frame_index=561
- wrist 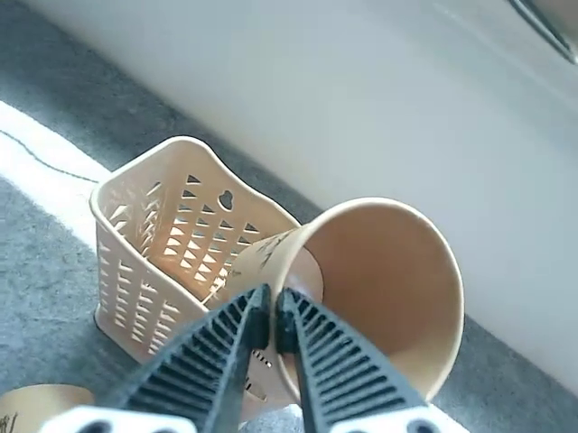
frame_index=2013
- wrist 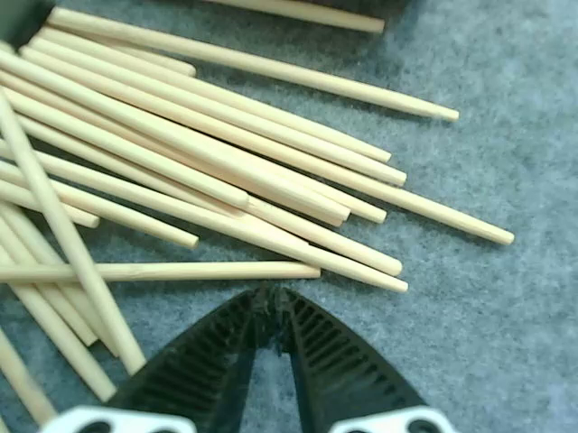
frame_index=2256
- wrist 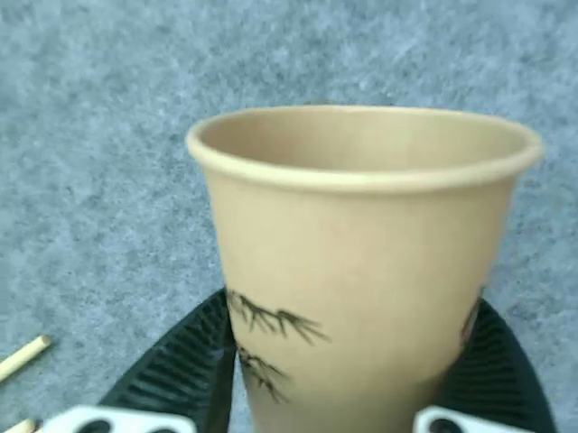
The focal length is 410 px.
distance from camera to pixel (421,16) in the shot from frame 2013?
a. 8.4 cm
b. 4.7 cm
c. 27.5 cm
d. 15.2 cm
d
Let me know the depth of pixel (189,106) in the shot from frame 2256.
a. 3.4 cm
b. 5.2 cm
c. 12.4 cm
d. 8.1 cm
c
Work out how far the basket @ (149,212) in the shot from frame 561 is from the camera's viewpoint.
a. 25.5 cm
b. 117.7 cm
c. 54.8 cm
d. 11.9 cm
a
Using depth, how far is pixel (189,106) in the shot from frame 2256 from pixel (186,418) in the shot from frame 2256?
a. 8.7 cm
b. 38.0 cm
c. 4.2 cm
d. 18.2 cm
a
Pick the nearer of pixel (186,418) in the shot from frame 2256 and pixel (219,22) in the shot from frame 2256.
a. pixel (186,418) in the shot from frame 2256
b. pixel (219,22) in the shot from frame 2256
a
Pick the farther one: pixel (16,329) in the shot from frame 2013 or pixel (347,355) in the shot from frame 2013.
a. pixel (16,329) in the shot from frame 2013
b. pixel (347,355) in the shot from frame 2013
a
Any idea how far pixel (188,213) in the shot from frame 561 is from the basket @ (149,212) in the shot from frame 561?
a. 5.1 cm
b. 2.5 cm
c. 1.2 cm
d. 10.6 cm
b
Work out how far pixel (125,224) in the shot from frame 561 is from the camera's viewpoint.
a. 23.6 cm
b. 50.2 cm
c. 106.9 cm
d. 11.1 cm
a
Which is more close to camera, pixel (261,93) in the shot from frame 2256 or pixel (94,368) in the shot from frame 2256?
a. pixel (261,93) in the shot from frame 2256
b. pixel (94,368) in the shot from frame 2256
a
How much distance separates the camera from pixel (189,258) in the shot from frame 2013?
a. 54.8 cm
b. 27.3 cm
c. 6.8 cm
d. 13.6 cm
d
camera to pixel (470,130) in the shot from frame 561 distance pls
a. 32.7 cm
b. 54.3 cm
a
